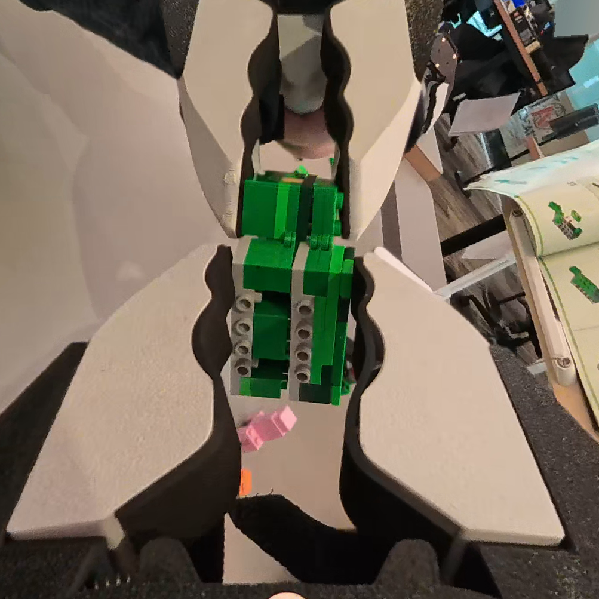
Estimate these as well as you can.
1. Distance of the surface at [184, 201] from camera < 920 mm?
Yes
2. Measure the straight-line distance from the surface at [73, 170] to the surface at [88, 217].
34 mm
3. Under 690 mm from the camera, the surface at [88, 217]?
Yes
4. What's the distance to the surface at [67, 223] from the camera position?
294 mm
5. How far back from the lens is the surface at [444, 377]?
86 mm
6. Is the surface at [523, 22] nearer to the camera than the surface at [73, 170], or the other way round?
The surface at [73, 170]
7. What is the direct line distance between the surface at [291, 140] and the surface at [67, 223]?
161 mm
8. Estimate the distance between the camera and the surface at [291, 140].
219 mm
